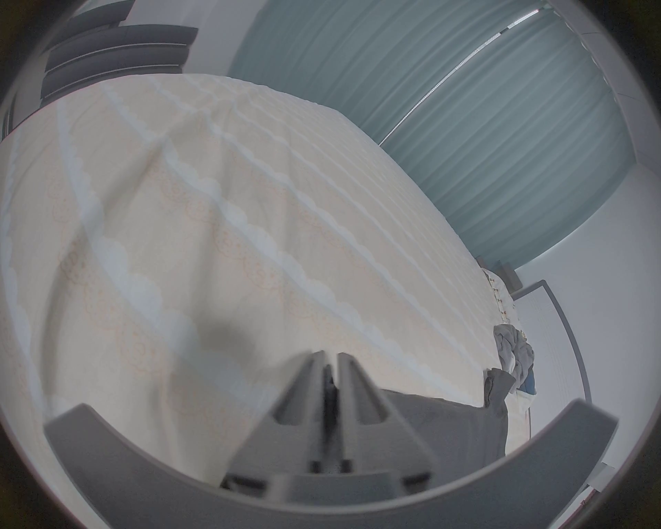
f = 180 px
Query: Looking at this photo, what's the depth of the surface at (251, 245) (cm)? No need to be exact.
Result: 11 cm
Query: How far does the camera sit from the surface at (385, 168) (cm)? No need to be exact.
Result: 56 cm
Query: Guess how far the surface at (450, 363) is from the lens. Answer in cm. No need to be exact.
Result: 19 cm
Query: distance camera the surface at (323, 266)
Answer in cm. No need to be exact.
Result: 14 cm
